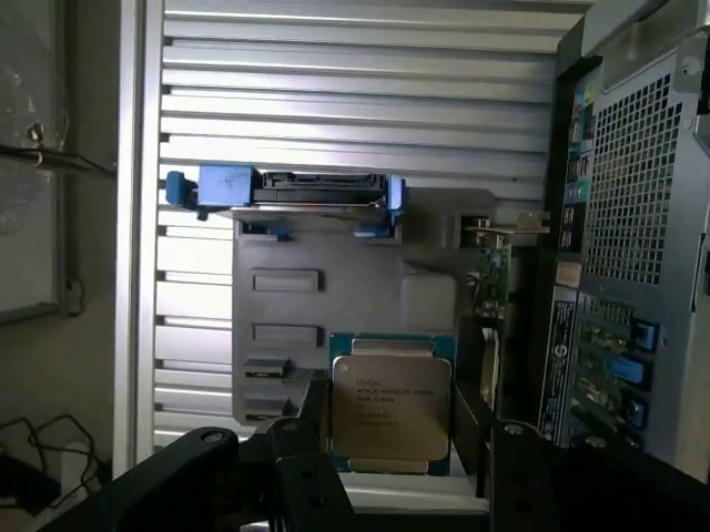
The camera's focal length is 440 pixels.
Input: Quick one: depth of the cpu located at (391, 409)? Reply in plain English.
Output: Depth: 14.1 cm.
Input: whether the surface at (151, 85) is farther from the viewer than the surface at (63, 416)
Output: No
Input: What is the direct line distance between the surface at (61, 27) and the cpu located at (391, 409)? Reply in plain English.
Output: Close to 140.1 cm.
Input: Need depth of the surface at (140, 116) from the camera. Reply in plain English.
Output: I'd say 37.6 cm.
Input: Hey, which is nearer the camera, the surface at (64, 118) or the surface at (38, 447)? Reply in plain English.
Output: Looks like the surface at (64, 118).
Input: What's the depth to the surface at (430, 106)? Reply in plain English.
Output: 35.9 cm.
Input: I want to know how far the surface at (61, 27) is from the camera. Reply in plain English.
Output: Somewhere near 110.7 cm.
